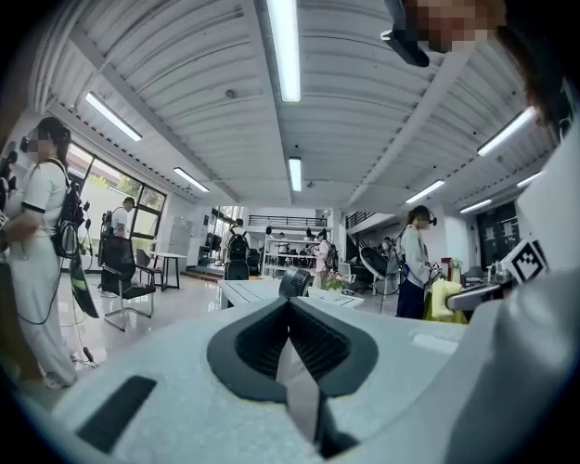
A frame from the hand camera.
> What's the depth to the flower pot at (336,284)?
roughly 0.71 meters
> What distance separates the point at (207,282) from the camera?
roughly 3.59 meters
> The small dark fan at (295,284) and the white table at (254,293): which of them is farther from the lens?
the white table
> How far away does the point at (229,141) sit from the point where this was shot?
roughly 2.09 meters
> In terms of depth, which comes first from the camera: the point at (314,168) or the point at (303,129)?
the point at (303,129)
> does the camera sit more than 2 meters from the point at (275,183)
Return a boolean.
true
